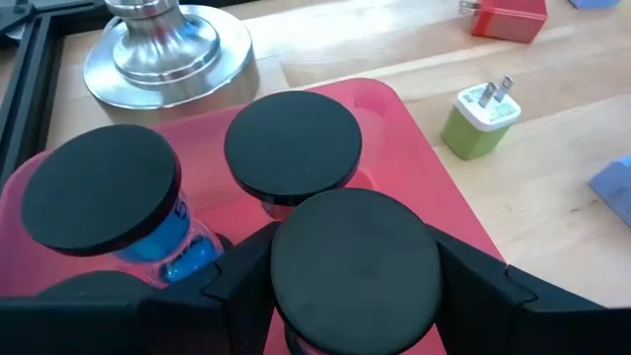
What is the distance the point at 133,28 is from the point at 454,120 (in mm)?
222

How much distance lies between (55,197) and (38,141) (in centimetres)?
18.7

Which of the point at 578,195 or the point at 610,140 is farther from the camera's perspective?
the point at 610,140

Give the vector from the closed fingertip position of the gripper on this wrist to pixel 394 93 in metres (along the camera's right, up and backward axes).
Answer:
(0.030, 0.065, -0.057)

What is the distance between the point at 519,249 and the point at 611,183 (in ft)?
0.25

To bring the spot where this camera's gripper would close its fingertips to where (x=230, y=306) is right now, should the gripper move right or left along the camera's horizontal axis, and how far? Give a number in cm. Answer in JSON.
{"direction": "left", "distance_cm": 2.7}

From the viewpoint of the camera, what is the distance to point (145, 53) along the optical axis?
0.22 metres

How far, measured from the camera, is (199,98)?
0.22m

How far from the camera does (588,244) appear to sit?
0.628 ft

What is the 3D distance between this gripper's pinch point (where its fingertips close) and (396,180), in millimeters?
91

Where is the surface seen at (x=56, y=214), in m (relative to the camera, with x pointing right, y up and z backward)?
(-0.078, -0.010, -0.093)

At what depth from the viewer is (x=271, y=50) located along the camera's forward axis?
0.29 metres

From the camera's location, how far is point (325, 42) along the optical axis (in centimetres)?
30.0

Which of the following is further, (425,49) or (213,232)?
(425,49)

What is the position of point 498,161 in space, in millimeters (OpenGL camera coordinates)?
(128, 14, -226)

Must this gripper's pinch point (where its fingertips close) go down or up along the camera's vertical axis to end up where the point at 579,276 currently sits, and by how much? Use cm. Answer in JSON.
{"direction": "down", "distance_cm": 3.6}

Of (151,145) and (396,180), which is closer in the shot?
(151,145)

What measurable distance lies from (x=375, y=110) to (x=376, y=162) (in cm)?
4.0

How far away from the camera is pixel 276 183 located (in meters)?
0.09

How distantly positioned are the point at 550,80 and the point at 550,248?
0.16m

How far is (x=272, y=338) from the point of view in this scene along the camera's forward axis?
16.4cm

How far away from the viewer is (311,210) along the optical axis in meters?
0.09

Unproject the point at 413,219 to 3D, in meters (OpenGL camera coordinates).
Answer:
(0.026, -0.011, -0.089)

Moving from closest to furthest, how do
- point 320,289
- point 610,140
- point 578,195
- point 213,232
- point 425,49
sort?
point 320,289, point 213,232, point 578,195, point 610,140, point 425,49

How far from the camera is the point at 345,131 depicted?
4.05 inches

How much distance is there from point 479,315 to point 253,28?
31.8 centimetres

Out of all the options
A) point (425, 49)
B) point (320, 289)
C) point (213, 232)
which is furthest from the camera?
point (425, 49)
